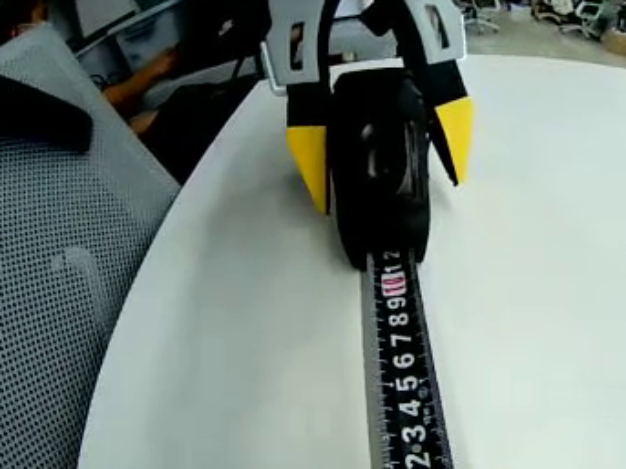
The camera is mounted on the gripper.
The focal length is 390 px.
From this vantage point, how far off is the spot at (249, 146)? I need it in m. 0.35 m from the camera.
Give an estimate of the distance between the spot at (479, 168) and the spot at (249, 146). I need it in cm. Best guess: 20 cm.
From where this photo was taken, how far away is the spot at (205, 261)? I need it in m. The camera is 0.23 m from the spot at (205, 261).
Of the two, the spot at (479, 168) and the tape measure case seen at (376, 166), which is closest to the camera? Pretty sure it's the tape measure case seen at (376, 166).
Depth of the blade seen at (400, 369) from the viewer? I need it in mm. Approximately 132 mm.
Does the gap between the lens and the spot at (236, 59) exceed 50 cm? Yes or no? yes
